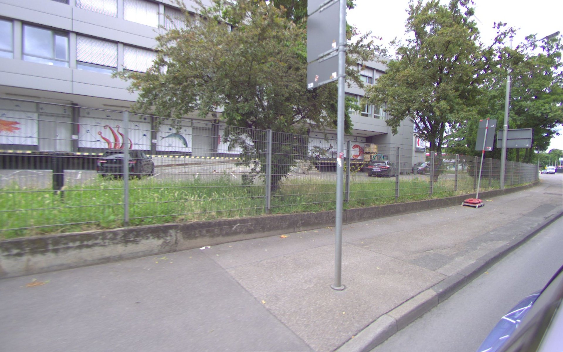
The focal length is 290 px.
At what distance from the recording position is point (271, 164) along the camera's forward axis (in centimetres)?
631

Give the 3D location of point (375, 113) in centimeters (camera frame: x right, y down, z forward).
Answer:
(1084, -632, 3225)

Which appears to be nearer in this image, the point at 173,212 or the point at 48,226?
the point at 48,226

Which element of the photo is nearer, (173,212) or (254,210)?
(173,212)

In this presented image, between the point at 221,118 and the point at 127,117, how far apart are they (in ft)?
5.86

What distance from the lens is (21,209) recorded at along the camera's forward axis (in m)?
3.53

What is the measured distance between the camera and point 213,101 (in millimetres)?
5512

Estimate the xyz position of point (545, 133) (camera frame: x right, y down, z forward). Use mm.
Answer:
(25271, -3565, 27485)

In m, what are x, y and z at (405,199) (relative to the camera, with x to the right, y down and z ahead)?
(3.95, 0.78, 8.99)

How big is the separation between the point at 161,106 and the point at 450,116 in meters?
11.9

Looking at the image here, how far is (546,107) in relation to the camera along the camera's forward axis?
2460cm

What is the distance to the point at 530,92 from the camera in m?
26.5

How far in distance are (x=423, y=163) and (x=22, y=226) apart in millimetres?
10226

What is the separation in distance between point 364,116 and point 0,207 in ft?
99.9

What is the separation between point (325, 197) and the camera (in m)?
7.75

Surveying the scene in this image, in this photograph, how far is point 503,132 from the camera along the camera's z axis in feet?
54.2

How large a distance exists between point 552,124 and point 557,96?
2599 millimetres

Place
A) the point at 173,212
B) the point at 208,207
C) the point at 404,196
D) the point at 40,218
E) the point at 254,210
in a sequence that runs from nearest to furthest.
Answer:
the point at 40,218
the point at 173,212
the point at 208,207
the point at 254,210
the point at 404,196

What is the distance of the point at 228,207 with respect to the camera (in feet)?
17.7

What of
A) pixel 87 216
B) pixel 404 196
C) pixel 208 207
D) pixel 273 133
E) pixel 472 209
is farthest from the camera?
pixel 472 209

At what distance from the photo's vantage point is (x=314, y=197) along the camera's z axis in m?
7.60

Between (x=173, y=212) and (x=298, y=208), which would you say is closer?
(x=173, y=212)

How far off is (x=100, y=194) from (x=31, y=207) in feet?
3.53
